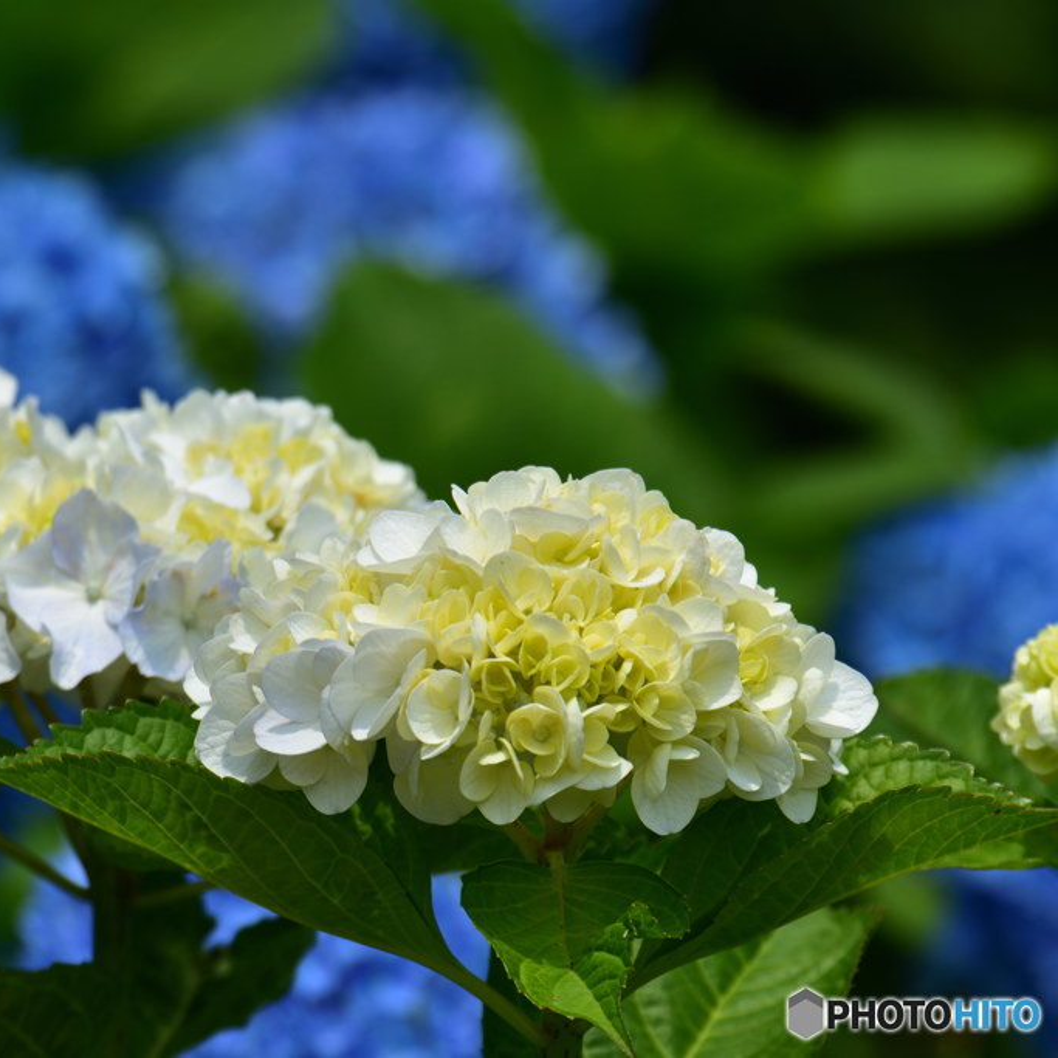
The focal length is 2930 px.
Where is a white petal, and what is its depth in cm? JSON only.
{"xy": [377, 680], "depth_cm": 48.8}
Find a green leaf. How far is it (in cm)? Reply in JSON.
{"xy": [233, 824], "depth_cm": 50.6}
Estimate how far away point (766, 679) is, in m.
0.495
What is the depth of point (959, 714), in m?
0.592
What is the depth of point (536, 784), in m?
0.486
